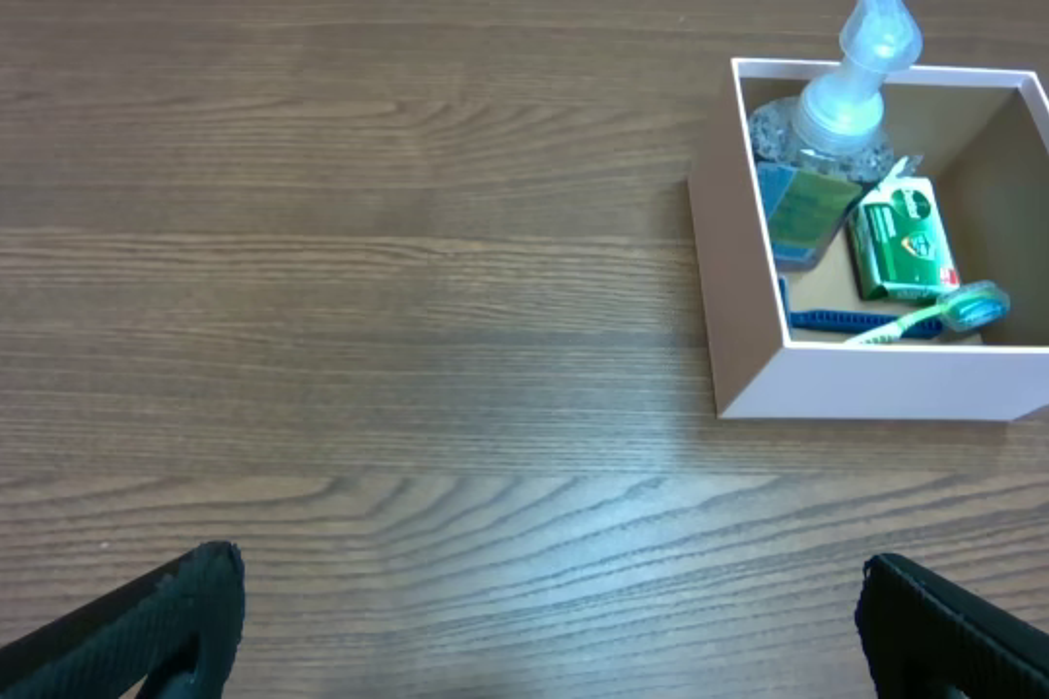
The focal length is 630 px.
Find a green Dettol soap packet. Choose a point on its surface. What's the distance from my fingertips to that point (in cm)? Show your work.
Where the fingertips would meet: at (547, 574), depth ≈ 9.5 cm
Green Dettol soap packet: at (904, 259), depth ≈ 40.0 cm
Forward = object depth − fingertip depth = 40.0 − 9.5 = 30.5 cm
Right of the fingertips ≈ 22.4 cm
Down from the fingertips ≈ -9.3 cm
Distance = √(forward² + right² + down²) = √(30.5² + 22.4² + (-9.3)²) = 39.0 cm
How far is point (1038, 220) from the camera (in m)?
0.364
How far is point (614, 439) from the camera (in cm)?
36.8
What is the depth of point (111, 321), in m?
0.380
